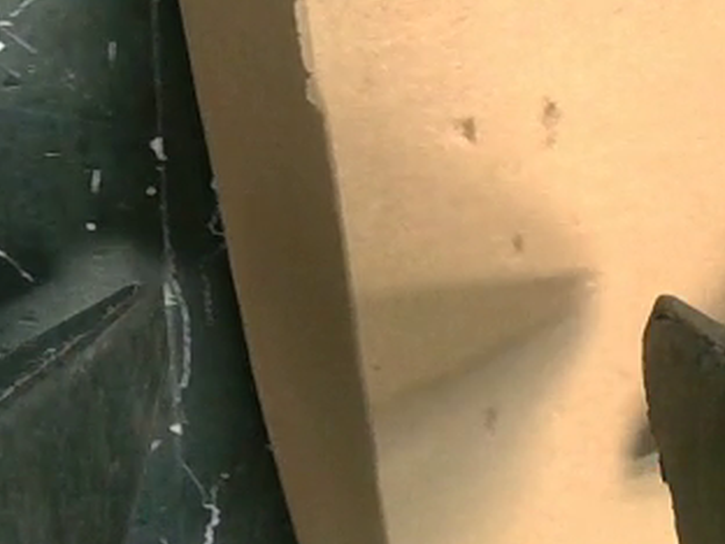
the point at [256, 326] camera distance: 7.0 inches
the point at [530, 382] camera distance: 6.3 inches
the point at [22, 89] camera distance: 5.9 inches
